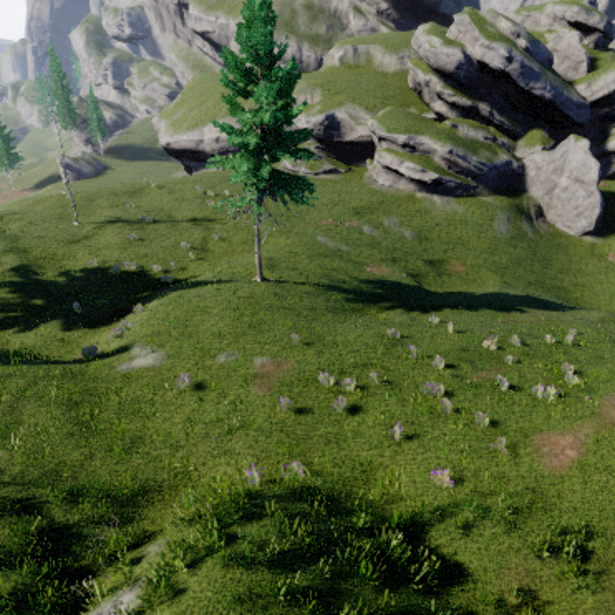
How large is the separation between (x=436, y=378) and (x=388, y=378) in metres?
1.98

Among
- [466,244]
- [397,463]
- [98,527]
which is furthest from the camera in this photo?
[466,244]

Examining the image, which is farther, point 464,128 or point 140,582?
point 464,128

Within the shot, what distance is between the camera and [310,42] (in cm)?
6776

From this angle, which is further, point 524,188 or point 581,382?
point 524,188

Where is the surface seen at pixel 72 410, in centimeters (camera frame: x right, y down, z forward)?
(-765, 343, 1922)

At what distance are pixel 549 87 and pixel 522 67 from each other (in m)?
3.40

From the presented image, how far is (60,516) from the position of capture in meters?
15.8

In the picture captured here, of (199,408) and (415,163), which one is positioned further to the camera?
(415,163)

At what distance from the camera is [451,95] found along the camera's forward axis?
50652 mm

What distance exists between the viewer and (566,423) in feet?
57.6

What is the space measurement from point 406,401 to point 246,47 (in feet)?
57.9

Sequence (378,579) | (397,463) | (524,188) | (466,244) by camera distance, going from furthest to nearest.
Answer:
(524,188) → (466,244) → (397,463) → (378,579)

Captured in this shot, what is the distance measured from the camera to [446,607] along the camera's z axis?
40.2 ft

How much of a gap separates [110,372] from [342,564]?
13046 mm

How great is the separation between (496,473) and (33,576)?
12.6 meters

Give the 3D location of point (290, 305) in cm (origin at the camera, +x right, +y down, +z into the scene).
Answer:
(-65, -10, 2793)

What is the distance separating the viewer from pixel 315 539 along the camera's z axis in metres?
13.5

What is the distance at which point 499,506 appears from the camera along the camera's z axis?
47.9 ft

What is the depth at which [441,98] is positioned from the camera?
169 ft

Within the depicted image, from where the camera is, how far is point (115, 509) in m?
16.2

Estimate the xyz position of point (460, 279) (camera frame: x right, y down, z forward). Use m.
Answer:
(11.38, -2.10, 37.79)

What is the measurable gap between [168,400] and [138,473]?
3.49 metres
